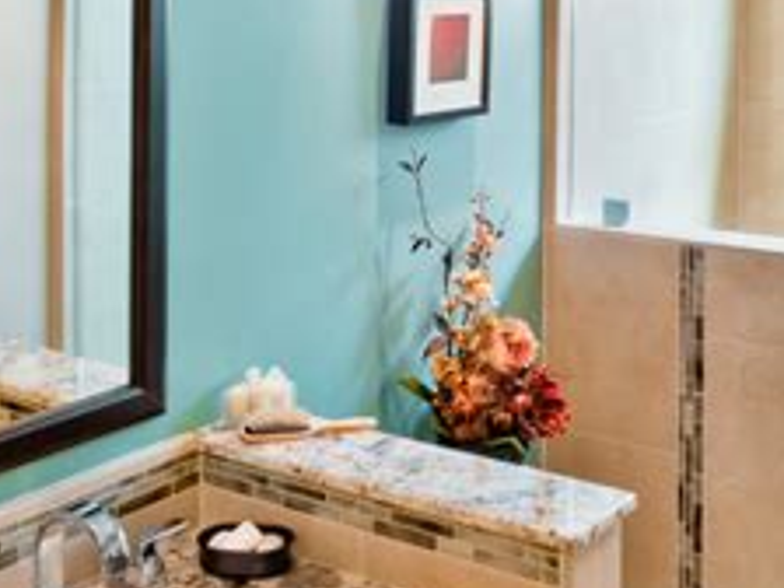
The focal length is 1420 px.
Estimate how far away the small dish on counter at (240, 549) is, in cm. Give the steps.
Opposite edges: (198, 553), (293, 553)
Real size ~ 12.5 cm
Size in pixels = 293 - 198 = 95 px
Depth = focal length * real size / size in pixels = 1420 * 12.5 / 95 = 186.8 cm
